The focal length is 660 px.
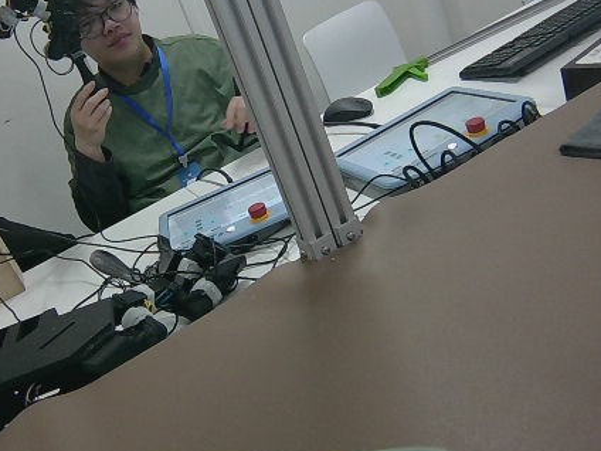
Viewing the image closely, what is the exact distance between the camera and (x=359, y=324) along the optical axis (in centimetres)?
58.7

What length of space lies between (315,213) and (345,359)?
0.182m

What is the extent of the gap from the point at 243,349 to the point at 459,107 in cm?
69.4

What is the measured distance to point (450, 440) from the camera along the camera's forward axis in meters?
0.447

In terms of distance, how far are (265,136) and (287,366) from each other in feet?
0.720

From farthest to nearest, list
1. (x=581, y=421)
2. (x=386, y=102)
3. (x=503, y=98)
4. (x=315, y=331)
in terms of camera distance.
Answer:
(x=386, y=102), (x=503, y=98), (x=315, y=331), (x=581, y=421)

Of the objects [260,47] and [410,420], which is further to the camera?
[260,47]

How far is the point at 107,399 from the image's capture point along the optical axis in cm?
61.4

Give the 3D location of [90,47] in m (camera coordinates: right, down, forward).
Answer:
(-0.485, -0.411, 1.479)

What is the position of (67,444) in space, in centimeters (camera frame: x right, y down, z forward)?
(-20.6, 19.3, 57.4)

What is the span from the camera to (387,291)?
0.615 metres

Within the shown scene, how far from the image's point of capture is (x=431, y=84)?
137.3cm

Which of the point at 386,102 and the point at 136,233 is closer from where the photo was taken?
the point at 136,233

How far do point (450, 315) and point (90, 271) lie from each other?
76.9cm

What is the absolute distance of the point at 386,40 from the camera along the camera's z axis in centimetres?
222.2

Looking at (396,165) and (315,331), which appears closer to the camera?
(315,331)

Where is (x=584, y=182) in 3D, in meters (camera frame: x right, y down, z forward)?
(0.277, -0.043, 0.668)

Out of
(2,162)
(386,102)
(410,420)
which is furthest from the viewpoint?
(2,162)

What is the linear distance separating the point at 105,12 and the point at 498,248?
1.151 m

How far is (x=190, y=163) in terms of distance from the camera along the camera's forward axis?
1537 mm

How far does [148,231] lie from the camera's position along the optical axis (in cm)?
120.2

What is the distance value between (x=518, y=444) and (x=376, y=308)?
0.636 feet

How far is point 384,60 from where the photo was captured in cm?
222.6
